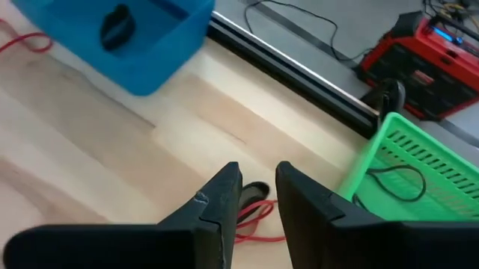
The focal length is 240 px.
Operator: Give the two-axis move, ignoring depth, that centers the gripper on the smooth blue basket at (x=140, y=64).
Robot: Left by 9 cm / up by 4 cm
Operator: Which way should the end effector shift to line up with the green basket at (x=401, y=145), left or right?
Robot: Right
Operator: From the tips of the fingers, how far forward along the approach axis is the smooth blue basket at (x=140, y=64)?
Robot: 10 cm
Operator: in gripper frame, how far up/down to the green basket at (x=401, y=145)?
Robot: Down by 4 cm
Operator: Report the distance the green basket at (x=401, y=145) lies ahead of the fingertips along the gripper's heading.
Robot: 12 cm
